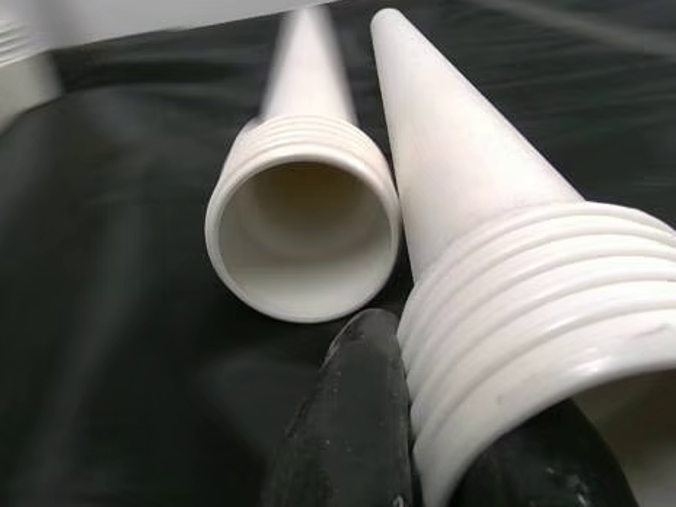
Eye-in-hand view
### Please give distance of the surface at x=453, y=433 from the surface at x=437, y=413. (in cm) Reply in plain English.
Straight-line distance, the surface at x=453, y=433 to the surface at x=437, y=413: 0.3 centimetres.

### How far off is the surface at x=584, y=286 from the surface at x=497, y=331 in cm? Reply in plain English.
The actual distance between the surface at x=497, y=331 and the surface at x=584, y=286 is close to 1.0 centimetres.

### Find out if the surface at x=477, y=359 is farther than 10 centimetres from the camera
Nope

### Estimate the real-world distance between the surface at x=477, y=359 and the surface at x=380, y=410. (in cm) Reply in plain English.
Between the surface at x=477, y=359 and the surface at x=380, y=410, the distance is 1.1 centimetres.

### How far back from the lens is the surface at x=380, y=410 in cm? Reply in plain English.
Looking through the camera, the surface at x=380, y=410 is about 6.0 centimetres away.

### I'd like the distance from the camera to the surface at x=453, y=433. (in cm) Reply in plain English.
The depth of the surface at x=453, y=433 is 5.9 centimetres.

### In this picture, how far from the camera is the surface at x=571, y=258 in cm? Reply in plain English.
In camera coordinates, the surface at x=571, y=258 has a depth of 6.6 centimetres.

